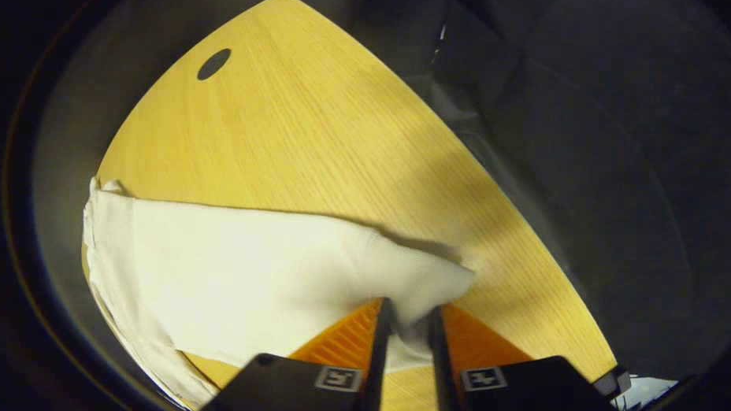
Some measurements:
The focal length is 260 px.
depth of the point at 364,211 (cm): 16.9
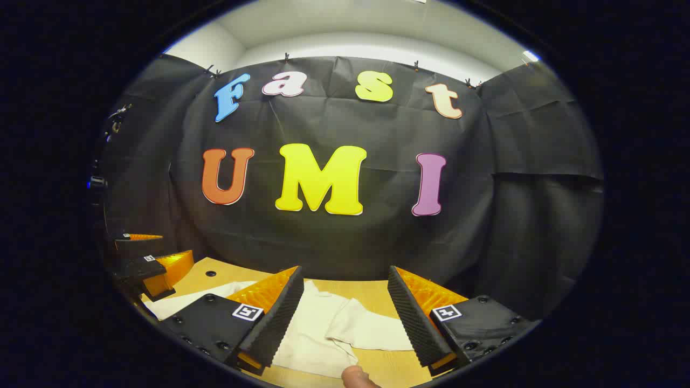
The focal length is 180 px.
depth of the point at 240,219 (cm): 75.3
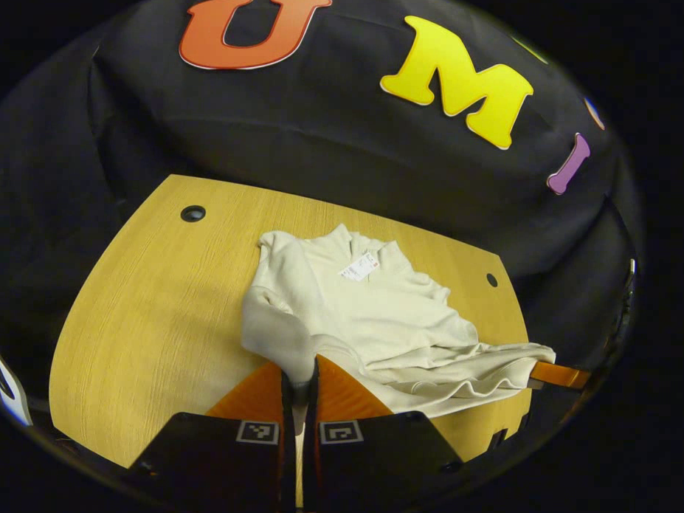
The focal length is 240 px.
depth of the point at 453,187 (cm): 49.4
